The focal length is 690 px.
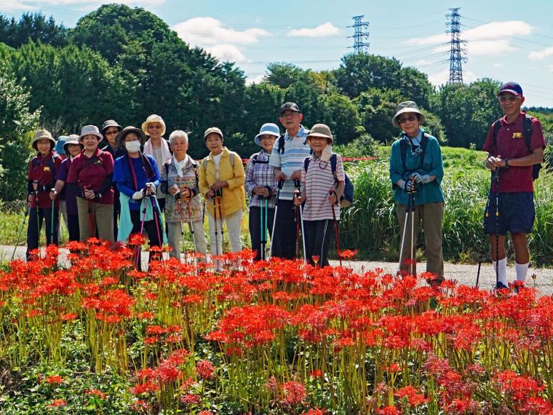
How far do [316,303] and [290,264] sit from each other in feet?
1.46

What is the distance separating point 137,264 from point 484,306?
4.48 meters

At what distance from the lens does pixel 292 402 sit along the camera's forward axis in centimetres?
387

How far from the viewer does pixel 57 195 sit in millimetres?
9831

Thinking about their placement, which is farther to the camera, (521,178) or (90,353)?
(521,178)

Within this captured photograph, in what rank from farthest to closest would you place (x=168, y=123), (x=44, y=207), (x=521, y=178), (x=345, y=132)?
(x=345, y=132), (x=168, y=123), (x=44, y=207), (x=521, y=178)

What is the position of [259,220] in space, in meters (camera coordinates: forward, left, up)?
(8.80, 0.22, -0.16)

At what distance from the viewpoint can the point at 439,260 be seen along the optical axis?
7.71 meters

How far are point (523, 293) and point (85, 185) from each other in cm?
601

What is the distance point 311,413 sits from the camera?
11.8 ft

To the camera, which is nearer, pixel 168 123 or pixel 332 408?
pixel 332 408

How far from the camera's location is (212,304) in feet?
20.2

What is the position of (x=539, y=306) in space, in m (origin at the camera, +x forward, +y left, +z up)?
(4.22, -1.60, -0.60)

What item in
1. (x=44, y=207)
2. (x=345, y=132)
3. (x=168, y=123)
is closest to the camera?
(x=44, y=207)

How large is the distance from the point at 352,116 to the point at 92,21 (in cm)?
3124

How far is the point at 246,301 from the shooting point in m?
5.38

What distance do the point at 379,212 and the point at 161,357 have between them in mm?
7589

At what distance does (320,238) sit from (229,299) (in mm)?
2391

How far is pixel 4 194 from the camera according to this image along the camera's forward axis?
900 inches

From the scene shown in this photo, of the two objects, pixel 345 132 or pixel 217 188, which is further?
pixel 345 132

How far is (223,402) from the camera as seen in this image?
4.51 metres

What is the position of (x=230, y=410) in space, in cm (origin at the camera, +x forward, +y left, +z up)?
(445, 30, -130)

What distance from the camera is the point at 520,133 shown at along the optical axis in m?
7.38
